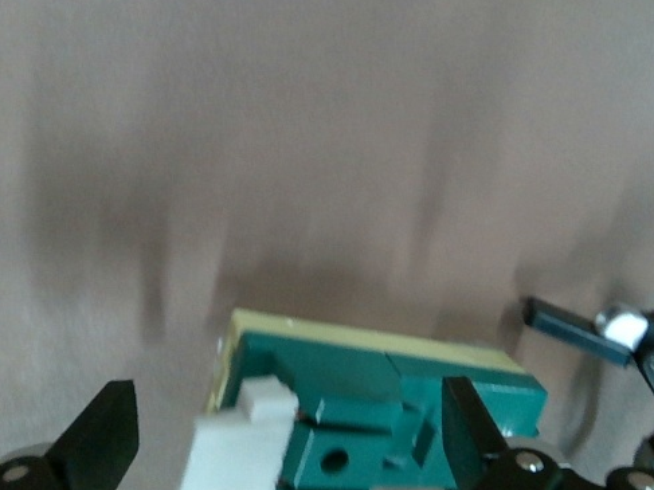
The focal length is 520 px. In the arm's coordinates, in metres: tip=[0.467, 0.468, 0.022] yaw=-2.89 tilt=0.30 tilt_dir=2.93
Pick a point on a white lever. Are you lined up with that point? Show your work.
White lever: pixel (243, 455)
Where the gripper would land: (289, 387)
Error right in the picture ≈ -0.018 m
Error up in the picture ≈ -0.006 m
Picture right, in the arm's axes = (cos(yaw), sin(yaw)) = (cos(-2.89), sin(-2.89)) = (-0.969, -0.249)
Picture up, in the arm's axes = (-sin(yaw), cos(yaw)) = (0.249, -0.969)
Move = error right × picture right + error up × picture up = -0.018 × (-0.969, -0.249) + (-0.006) × (0.249, -0.969) = (0.016, 0.010) m
Target = tip + move = (0.467, 0.468) + (0.016, 0.010) = (0.483, 0.478) m
Length of the move = √(0.016² + 0.010²) = 0.019 m
Lined up (within 0.02 m)? 0.019 < 0.02, so yes
